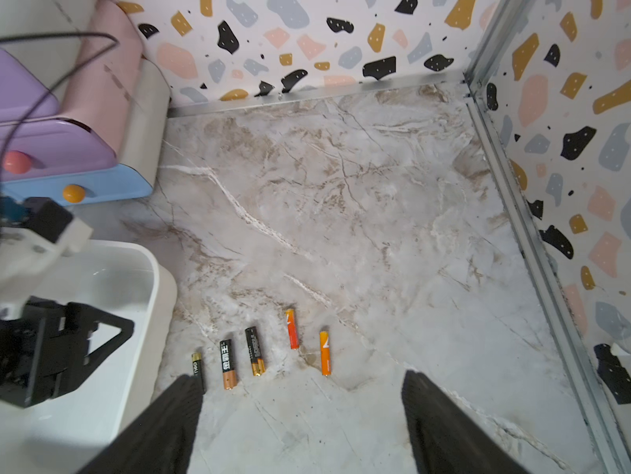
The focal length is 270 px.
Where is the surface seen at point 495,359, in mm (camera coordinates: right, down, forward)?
(198, 126, 304)

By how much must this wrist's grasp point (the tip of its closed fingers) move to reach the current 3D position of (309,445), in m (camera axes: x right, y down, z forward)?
(-0.003, 0.154, 0.186)

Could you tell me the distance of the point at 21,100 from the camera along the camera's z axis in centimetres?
23.0

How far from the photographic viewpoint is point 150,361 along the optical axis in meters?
0.275

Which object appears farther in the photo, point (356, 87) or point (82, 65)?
point (356, 87)

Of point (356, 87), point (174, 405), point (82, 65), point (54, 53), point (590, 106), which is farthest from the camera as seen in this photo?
point (356, 87)

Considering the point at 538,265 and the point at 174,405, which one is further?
the point at 538,265

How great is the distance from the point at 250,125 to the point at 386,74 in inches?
9.98

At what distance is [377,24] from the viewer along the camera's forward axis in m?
0.400

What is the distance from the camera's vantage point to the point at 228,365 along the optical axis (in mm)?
298

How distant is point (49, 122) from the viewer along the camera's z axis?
25.2 centimetres

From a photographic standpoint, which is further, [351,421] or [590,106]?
[590,106]

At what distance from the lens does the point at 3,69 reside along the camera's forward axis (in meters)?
0.204

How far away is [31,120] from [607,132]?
23.92 inches

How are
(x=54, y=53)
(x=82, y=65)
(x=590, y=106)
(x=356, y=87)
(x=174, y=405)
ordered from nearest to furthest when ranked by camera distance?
(x=174, y=405)
(x=54, y=53)
(x=82, y=65)
(x=590, y=106)
(x=356, y=87)

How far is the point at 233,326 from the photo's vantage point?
1.068 feet

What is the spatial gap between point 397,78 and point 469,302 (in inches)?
14.43

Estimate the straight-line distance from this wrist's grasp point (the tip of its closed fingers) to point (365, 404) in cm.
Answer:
23.7

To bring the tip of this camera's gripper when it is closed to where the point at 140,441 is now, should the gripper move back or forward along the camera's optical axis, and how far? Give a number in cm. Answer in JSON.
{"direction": "back", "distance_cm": 3.3}

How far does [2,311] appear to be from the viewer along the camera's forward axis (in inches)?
7.27

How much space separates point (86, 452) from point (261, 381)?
0.201 metres

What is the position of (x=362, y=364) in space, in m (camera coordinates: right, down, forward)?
(0.052, 0.135, 0.306)

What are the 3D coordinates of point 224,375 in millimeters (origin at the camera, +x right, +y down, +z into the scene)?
(-103, 145, 296)

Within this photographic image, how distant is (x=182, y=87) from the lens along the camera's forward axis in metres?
0.455

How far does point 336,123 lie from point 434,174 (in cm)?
16.7

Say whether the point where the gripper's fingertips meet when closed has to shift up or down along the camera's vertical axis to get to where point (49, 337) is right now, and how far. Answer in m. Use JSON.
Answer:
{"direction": "down", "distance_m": 0.021}

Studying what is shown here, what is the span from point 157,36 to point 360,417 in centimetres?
54.8
